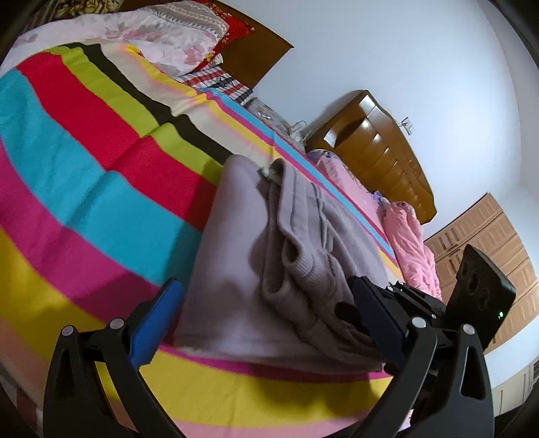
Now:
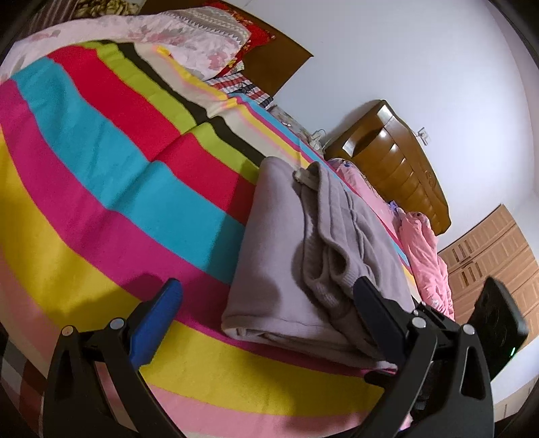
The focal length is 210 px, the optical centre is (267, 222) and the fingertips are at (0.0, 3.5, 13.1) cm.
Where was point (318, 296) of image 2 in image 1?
[279, 310]
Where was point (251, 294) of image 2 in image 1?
[202, 313]
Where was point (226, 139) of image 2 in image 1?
[189, 139]
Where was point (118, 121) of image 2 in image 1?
[76, 131]
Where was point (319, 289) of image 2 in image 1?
[280, 302]
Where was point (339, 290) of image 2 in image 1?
[305, 298]
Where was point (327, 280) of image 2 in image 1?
[289, 290]
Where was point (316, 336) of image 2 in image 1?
[278, 352]
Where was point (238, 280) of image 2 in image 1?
[190, 296]
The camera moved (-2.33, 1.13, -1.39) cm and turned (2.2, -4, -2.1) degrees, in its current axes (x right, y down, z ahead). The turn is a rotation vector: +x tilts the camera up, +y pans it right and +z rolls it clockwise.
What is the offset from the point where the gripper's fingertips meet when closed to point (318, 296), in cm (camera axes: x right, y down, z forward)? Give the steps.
Match in image 1: (279, 310)
Lens distortion: too large to triangulate
Estimated depth ≈ 15.0 cm
Right of the camera ≈ 3.8 cm
Down from the camera ≈ 5.6 cm
From the fingertips = (right, down, depth) - fingertips = (3.8, 5.6, 15.0) - (0.0, 3.5, 13.1) = (3.8, 2.1, 1.9) cm
Would closing now pinch that exact spot? no
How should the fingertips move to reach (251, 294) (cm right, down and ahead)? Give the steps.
Match in image 1: (202, 313)
Lens distortion: too large to triangulate
Estimated depth ≈ 12.7 cm
Right of the camera ≈ -1.0 cm
Down from the camera ≈ 4.6 cm
From the fingertips = (right, down, depth) - fingertips = (-1.0, 4.6, 12.7) - (0.0, 3.5, 13.1) = (-1.0, 1.1, -0.4) cm
Would closing now pinch that exact spot? yes
